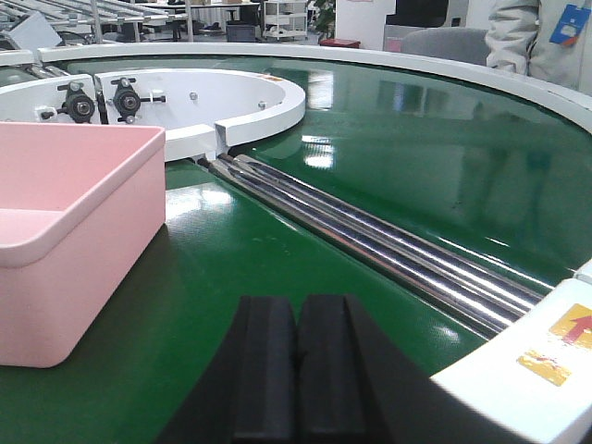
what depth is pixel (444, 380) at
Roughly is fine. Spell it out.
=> Twenty-six centimetres.
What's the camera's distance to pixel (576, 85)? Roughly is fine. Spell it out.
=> One hundred two centimetres.
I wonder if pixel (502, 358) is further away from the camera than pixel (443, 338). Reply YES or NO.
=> NO.
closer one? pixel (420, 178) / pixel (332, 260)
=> Pixel (332, 260).
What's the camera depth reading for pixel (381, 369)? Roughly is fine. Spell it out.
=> Eight centimetres.
